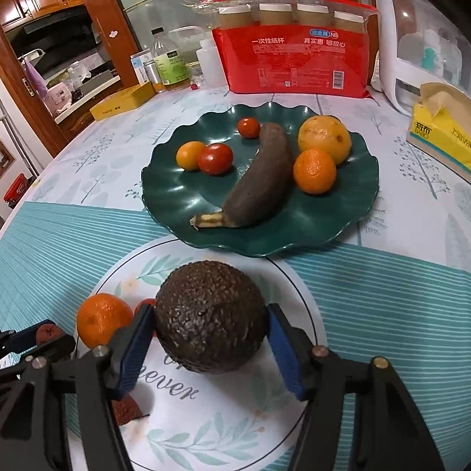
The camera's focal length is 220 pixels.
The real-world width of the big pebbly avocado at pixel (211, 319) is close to 0.05 meters.
